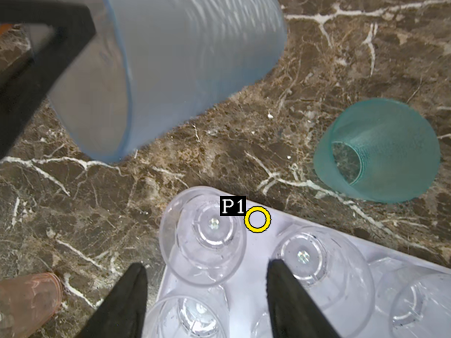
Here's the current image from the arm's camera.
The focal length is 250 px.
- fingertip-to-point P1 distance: 22.8cm
